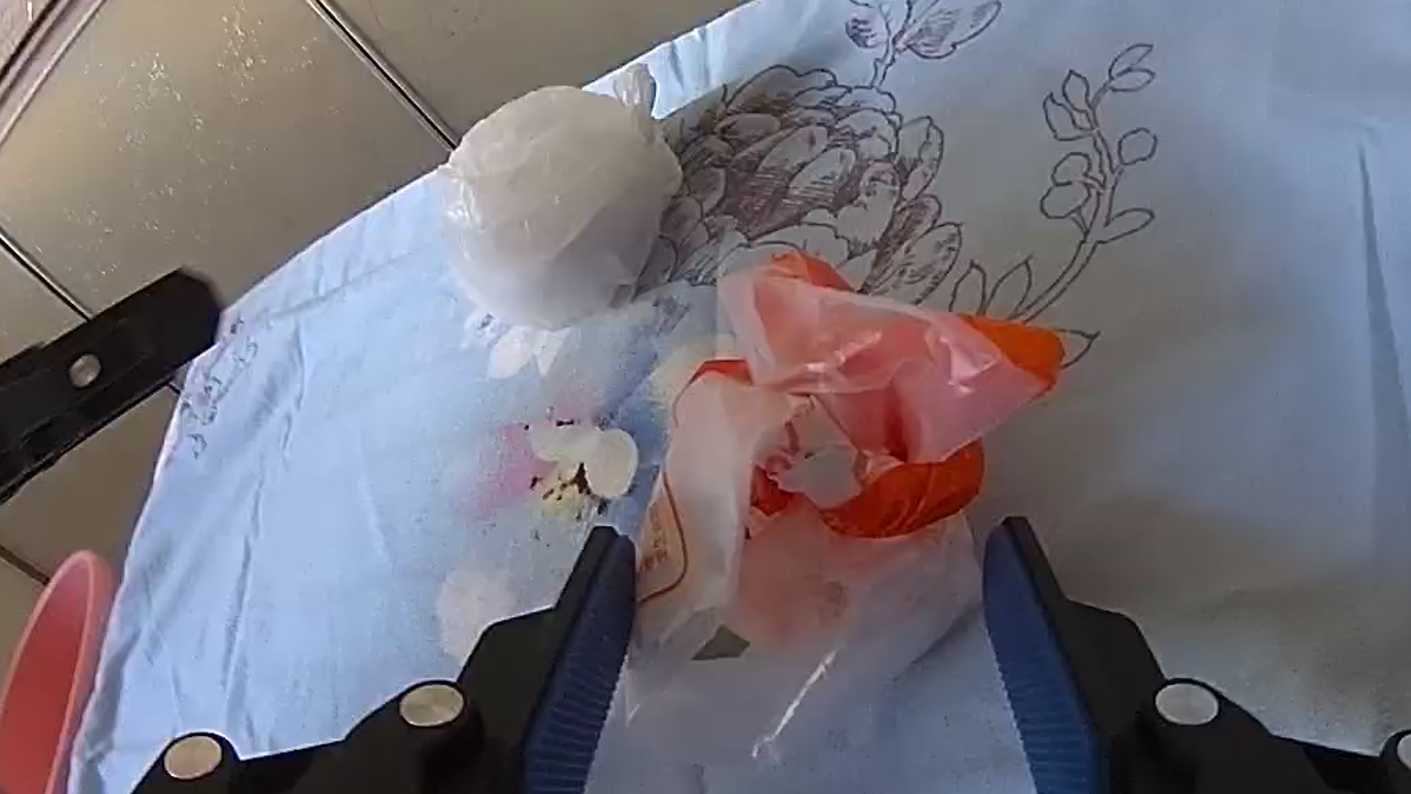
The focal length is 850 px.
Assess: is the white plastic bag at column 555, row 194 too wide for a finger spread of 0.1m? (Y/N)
N
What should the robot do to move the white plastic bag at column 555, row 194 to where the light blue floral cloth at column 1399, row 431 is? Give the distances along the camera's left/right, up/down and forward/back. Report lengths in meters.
right 0.150m, down 0.047m, back 0.087m
